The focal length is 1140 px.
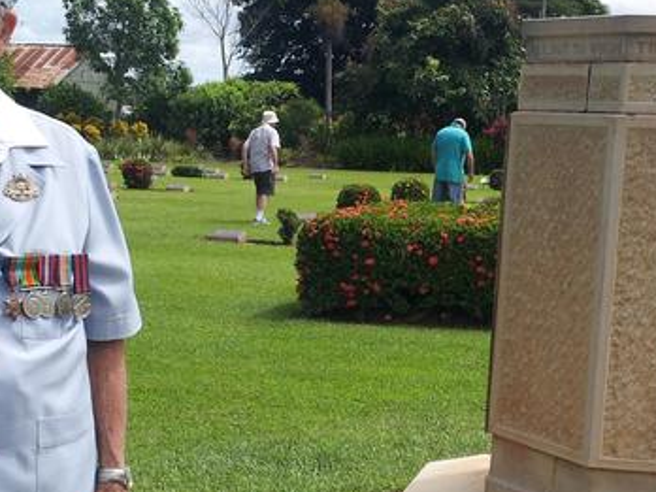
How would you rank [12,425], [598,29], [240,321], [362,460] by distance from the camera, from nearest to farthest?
[12,425] → [598,29] → [362,460] → [240,321]

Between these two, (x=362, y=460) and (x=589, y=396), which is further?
(x=362, y=460)

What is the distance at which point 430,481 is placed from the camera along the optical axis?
4.44 meters

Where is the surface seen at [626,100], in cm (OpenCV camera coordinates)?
(94, -46, 355)

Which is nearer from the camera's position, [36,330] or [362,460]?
[36,330]

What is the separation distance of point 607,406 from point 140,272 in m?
8.97

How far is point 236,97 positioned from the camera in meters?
41.7

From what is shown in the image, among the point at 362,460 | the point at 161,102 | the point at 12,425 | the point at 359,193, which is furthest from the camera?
the point at 161,102

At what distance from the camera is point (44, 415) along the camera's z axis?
2323 millimetres

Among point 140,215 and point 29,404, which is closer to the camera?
point 29,404

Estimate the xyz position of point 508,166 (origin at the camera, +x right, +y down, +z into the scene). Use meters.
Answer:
(0.63, -0.28, 3.95)

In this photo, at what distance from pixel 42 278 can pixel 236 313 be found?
765cm

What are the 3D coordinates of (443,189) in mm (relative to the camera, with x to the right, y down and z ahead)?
(1664, -811, 16273)

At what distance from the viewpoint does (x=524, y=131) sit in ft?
12.7

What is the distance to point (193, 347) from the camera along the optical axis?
8526mm

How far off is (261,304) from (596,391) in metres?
6.98

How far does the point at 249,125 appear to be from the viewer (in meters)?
40.5

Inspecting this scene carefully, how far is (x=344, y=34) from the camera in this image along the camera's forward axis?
155 feet

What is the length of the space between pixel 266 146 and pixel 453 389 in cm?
1029

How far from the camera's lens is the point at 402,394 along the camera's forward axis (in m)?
7.20

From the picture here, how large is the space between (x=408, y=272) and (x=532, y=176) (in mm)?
5862

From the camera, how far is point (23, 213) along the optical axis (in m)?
2.34

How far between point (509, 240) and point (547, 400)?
1.86ft
